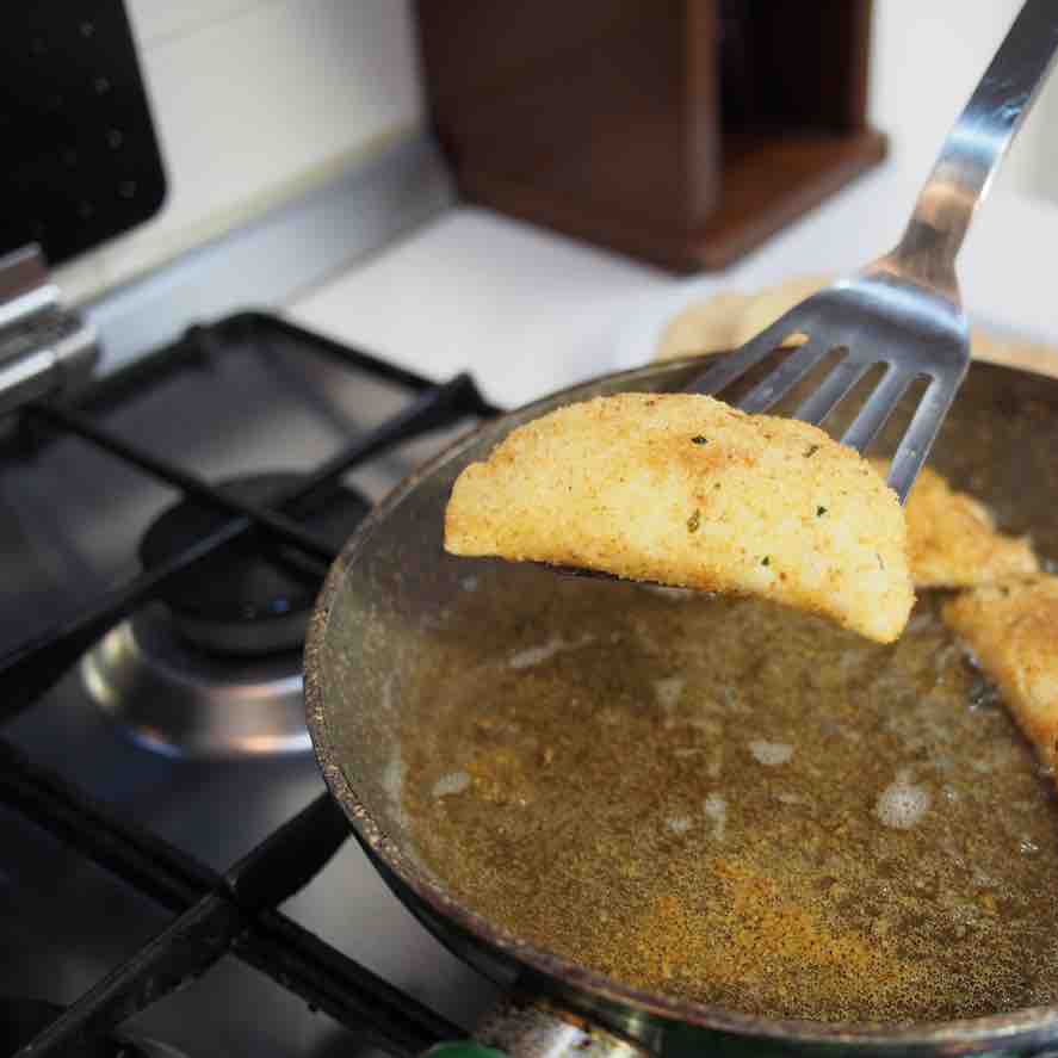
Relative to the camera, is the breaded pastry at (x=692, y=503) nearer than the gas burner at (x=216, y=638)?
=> yep
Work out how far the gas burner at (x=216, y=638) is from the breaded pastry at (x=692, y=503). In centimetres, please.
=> About 16.3 cm apart.
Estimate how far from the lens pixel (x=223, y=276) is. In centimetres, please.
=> Its depth is about 78.5 cm.
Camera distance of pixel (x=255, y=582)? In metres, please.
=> Approximately 0.624 m.
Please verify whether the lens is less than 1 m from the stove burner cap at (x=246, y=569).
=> yep
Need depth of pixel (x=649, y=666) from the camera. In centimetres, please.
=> Approximately 60.3 cm.
